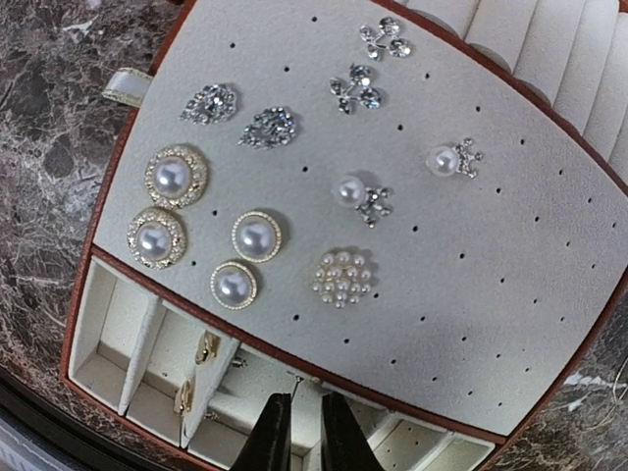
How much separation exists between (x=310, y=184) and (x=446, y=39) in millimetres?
49

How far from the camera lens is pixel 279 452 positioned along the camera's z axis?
63 mm

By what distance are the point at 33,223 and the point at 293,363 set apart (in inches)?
4.60

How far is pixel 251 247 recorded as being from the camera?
7.6cm

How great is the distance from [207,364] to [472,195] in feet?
0.288

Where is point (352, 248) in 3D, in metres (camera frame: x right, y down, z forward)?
(0.011, 0.003, 0.077)

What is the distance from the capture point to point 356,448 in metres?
0.064

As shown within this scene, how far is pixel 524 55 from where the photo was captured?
6.5 cm

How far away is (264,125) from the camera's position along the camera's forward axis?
0.071 meters

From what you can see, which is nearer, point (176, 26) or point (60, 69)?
point (176, 26)

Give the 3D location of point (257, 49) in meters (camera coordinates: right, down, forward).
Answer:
(-0.011, -0.043, 0.068)

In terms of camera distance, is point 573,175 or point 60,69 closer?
point 573,175

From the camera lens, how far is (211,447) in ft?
0.327

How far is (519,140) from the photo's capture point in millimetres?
69

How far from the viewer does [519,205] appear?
7.3 centimetres

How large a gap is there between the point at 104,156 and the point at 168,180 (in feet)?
0.159

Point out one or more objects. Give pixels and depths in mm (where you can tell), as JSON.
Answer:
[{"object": "stud tray", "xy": [491, 245], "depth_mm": 75}, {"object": "thin stud pin", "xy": [297, 384]}]
